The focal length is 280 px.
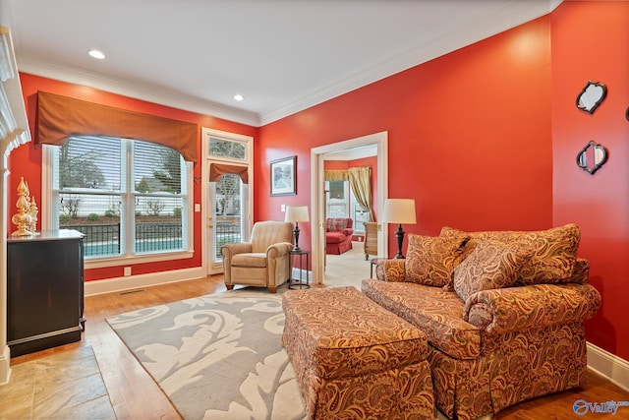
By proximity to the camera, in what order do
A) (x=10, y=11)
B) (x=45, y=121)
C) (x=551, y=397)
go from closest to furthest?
(x=551, y=397) < (x=10, y=11) < (x=45, y=121)

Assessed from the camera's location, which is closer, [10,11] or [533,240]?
[533,240]

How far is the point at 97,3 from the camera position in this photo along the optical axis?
7.73 ft

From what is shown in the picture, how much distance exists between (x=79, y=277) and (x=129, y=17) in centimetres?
234

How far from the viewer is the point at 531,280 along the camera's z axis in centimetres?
172

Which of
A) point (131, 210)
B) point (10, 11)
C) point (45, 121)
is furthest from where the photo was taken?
point (131, 210)

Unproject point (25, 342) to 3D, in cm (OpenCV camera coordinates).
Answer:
(-217, 99, 210)

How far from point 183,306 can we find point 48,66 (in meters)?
3.23

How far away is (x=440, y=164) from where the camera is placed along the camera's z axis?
2877 millimetres

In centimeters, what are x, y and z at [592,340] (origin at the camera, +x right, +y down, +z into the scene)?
(192, 90, 194)

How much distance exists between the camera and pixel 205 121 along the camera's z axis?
4.64 meters

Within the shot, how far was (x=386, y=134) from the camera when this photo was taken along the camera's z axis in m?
3.35

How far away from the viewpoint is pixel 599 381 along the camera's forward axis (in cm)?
178

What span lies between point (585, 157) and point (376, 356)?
2.02 meters

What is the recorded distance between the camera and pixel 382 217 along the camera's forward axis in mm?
2885

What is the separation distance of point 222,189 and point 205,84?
5.67 feet

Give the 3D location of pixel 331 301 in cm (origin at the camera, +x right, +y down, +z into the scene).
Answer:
(12, 63, 192)

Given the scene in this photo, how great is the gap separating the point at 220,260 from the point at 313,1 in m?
3.97

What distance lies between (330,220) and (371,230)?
1471 millimetres

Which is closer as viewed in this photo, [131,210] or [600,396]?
[600,396]

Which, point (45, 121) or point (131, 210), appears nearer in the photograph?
point (45, 121)

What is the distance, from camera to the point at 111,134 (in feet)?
12.2

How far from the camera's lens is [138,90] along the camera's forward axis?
3.93m
